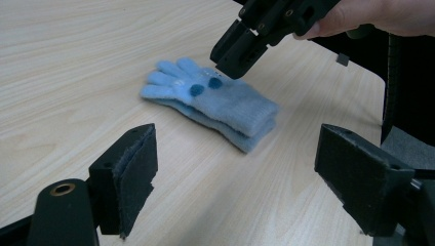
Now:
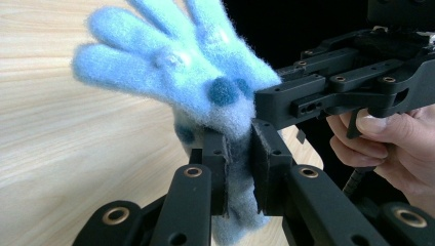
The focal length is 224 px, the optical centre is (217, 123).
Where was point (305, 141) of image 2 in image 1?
[349, 63]
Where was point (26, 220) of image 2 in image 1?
[17, 167]
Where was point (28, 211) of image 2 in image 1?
[19, 159]
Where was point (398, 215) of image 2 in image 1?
on the gripper
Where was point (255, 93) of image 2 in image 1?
moved
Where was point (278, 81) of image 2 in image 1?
moved
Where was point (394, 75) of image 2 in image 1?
moved
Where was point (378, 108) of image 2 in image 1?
moved
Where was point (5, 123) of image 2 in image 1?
out of view
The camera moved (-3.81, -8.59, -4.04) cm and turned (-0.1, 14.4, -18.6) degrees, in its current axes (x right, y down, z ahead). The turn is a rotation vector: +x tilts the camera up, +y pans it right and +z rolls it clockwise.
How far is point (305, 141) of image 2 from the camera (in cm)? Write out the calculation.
Same point in image 1: (349, 63)
Lens distortion: small
With the camera's turn undone = (349, 63) rotated by (0.1, -14.4, 18.6) degrees = (293, 101)
Shift in y = 101 - 141 = -40 px
Pixels from centre = 101 - 123 = -22 px
Depth = (focal length × move down - pixels from centre × move ahead) / shift = (224 × (-8.59) - (-22) × (-4.04)) / (-40) = (-1924.16 - 88.88) / (-40) = -2013.04 / (-40) = 50.3 cm
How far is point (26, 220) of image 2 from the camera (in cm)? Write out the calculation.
Same point in image 1: (17, 167)
Lens distortion: small
With the camera's turn undone = (17, 167) rotated by (0.1, -14.4, 18.6) degrees = (-122, 82)
Shift in x = -122 - 26 = -148 px
Pixels from centre = -122 - 217 = -339 px
Depth = (focal length × move right - pixels from centre × move ahead) / shift = (224 × (-3.81) - (-339) × (-4.04)) / (-148) = (-853.44 - 1369.56) / (-148) = -2223 / (-148) = 15.0 cm
